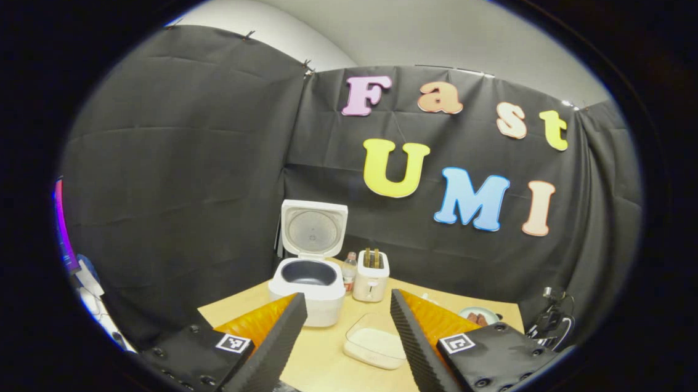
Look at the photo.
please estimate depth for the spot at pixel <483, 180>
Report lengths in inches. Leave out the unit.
31.5
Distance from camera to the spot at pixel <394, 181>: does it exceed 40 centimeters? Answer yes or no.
Yes
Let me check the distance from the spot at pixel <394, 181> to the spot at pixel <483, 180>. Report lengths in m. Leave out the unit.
0.469
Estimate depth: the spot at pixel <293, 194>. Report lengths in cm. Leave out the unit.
126.9
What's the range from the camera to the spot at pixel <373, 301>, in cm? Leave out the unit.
72.0
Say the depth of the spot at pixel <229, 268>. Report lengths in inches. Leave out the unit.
36.3
